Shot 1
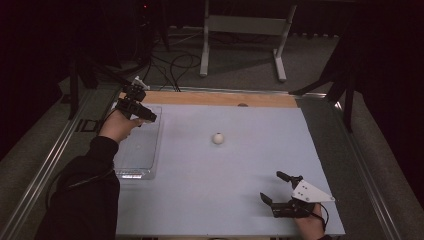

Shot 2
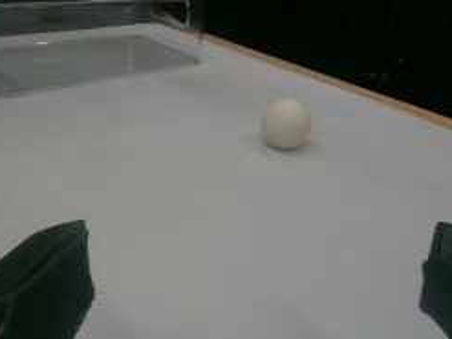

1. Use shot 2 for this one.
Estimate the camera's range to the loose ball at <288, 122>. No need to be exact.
305 mm
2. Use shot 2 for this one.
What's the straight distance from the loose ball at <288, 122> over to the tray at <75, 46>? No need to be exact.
229 mm
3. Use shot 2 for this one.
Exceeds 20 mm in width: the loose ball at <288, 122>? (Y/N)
Y
